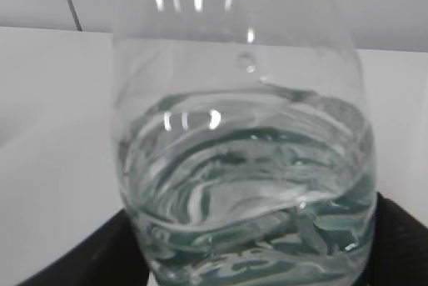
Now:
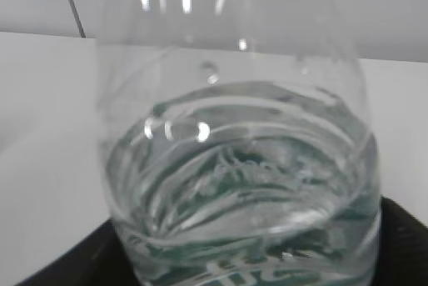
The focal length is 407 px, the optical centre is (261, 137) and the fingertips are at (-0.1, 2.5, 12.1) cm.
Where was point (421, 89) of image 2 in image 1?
[413, 78]
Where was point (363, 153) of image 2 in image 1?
[362, 143]
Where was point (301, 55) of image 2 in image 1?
[302, 47]
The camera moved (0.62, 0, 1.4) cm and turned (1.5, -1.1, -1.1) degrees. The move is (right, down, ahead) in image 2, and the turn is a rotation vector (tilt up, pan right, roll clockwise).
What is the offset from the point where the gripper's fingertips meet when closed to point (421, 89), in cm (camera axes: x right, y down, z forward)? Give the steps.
Same point in image 1: (413, 78)
Lens distortion: small
With the camera's turn undone = (413, 78) rotated by (-1.5, 1.1, 1.1) degrees = (422, 91)
Parallax in y = 91 - 89 = 2 px, too small to triangulate
Depth ≈ 30.7 cm
Right of the camera = (x - centre x) * depth / focal length = (421 - 261) * 30.7 / 407 = 12.1 cm
Down from the camera = (y - centre y) * depth / focal length = (89 - 137) * 30.7 / 407 = -3.6 cm
From the fingertips = (right, down, depth) - fingertips = (12.1, -3.6, 30.7) - (-0.1, 2.5, 12.1) = (12.2, -6.1, 18.6) cm
If I closed now, would that point be between the fingertips? no
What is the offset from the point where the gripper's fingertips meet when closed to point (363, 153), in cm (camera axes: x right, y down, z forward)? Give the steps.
Same point in image 1: (362, 143)
Lens distortion: small
With the camera's turn undone = (362, 143) rotated by (-1.5, 1.1, 1.1) degrees = (370, 156)
Parallax in x = 370 - 363 = 7 px, too small to triangulate
Depth ≈ 25.2 cm
Right of the camera = (x - centre x) * depth / focal length = (363 - 261) * 25.2 / 407 = 6.3 cm
Down from the camera = (y - centre y) * depth / focal length = (153 - 137) * 25.2 / 407 = 1.0 cm
From the fingertips = (right, down, depth) - fingertips = (6.3, 1.0, 25.2) - (-0.1, 2.5, 12.1) = (6.4, -1.5, 13.1) cm
If I closed now, would that point be between the fingertips? no
